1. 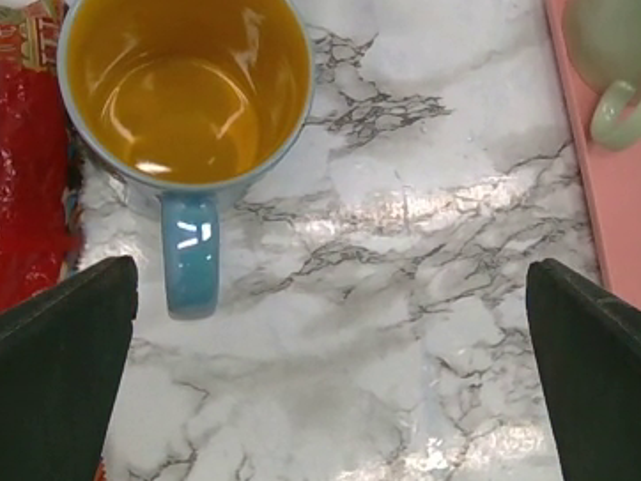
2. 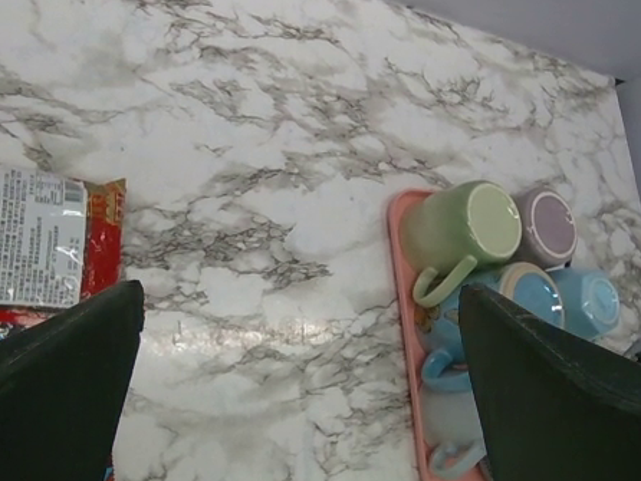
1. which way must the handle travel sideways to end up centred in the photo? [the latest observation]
left
